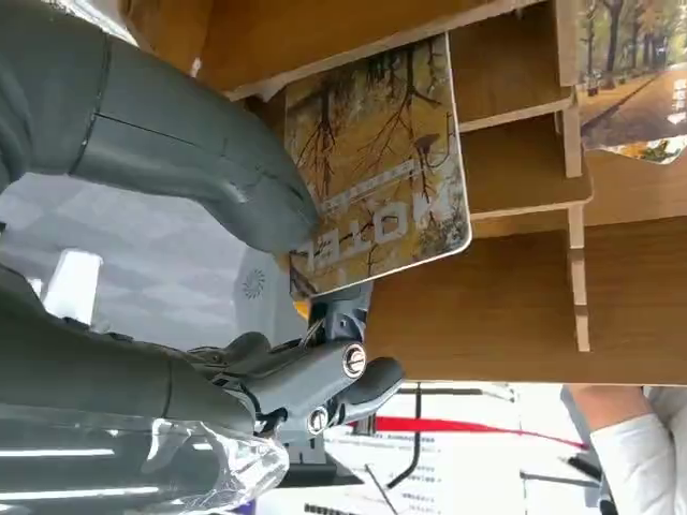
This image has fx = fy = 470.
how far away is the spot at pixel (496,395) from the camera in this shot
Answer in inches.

207.8

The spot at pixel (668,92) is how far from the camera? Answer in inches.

5.4

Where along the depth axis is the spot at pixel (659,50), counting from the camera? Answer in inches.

5.2

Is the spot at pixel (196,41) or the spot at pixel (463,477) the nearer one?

spot at pixel (196,41)

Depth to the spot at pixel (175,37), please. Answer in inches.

4.9

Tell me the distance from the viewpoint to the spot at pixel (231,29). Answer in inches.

5.1

